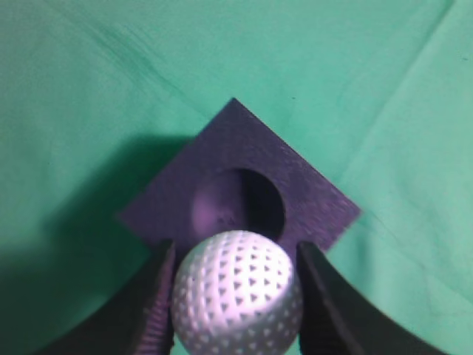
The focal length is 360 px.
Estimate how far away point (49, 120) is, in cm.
27.1
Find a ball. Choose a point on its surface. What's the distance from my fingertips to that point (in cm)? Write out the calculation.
Where the fingertips would meet: pixel (234, 240), depth ≈ 12.1 cm
Ball: pixel (238, 294), depth ≈ 9.4 cm
Forward = object depth - fingertip depth = 9.4 - 12.1 = -2.7 cm
Right of the fingertips ≈ 0.1 cm
Down from the fingertips ≈ 0.8 cm
Straight-line distance = sqrt(forward^2 + right^2 + down^2) = sqrt((-2.7)^2 + 0.1^2 + 0.8^2) = 2.8 cm
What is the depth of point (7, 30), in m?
0.288
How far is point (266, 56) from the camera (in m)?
0.272
